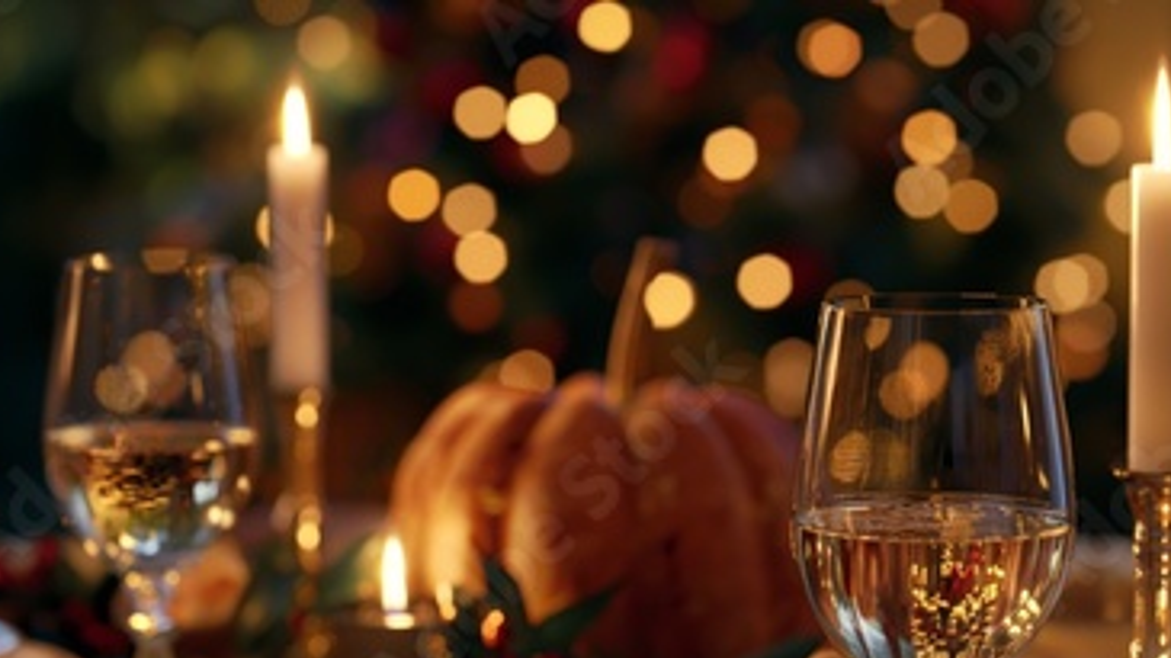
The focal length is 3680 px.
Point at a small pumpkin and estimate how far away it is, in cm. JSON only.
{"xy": [614, 508], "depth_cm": 153.6}
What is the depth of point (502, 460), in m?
1.593
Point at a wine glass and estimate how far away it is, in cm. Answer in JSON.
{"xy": [935, 560], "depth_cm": 109.1}
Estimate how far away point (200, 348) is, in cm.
143.3
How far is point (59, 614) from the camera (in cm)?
165.3
